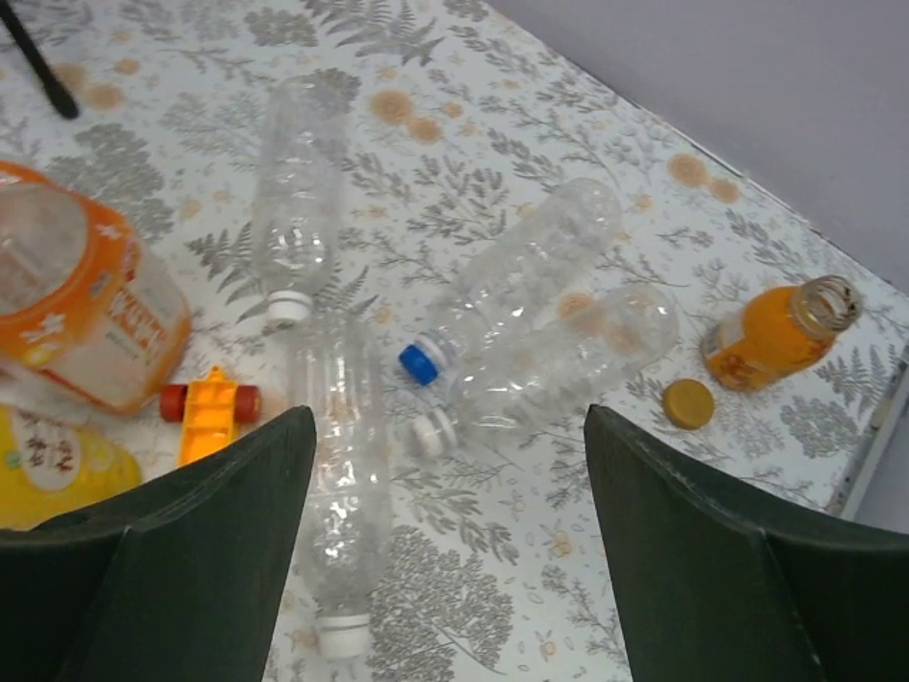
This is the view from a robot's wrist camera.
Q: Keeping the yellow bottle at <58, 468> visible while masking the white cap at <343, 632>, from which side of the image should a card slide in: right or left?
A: right
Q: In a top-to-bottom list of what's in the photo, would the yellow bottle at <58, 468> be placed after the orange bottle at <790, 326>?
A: yes
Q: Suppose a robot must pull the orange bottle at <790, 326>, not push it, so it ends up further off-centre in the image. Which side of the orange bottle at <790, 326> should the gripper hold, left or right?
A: right
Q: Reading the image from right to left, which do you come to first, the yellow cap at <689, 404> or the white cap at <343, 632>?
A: the yellow cap
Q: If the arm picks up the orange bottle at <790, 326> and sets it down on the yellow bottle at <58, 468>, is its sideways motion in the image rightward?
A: no
